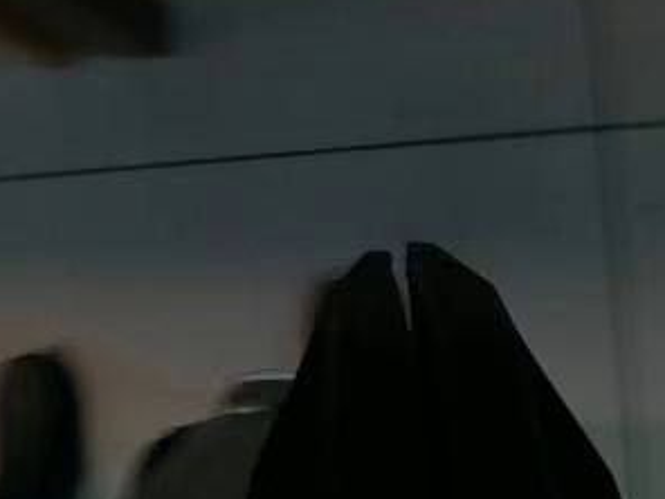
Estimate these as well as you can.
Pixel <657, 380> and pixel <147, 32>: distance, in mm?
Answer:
419 mm
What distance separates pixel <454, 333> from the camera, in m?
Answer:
That's 0.085 m.
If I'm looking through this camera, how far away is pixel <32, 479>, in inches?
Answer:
Somewhere near 24.8 in.
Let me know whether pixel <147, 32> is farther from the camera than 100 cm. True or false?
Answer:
False
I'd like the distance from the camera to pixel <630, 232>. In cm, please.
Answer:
It's about 58.9 cm away.
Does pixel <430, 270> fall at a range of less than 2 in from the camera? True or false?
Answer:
False
